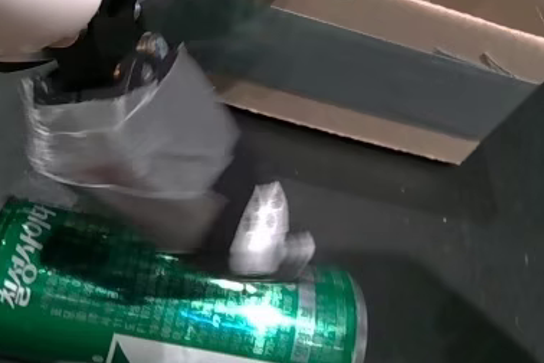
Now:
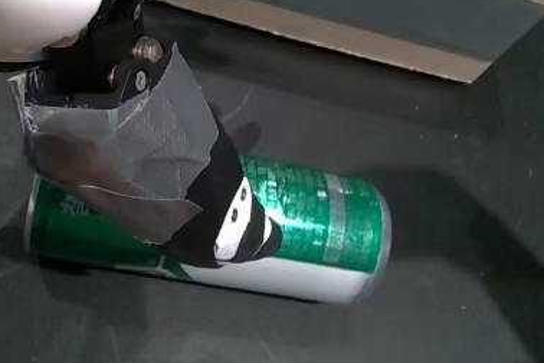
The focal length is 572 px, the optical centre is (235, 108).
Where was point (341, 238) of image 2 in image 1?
[311, 334]
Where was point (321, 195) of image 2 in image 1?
[289, 285]
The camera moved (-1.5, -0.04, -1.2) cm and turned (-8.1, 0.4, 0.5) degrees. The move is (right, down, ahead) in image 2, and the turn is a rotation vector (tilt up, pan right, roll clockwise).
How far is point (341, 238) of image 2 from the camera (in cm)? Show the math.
In image 1: (311, 334)
Lens distortion: small
Without the rotation = (311, 334) rotated by (8.1, -0.4, -0.5) degrees = (305, 244)
Parallax in x = 305 - 341 = -36 px
Pixels from centre = 305 - 235 = 70 px
Depth = (focal length × move right - pixels from centre × move ahead) / parallax = (572 × (-1.5) - 70 × (-1.2)) / (-36) = (-858 - (-84)) / (-36) = -774 / (-36) = 21.5 cm
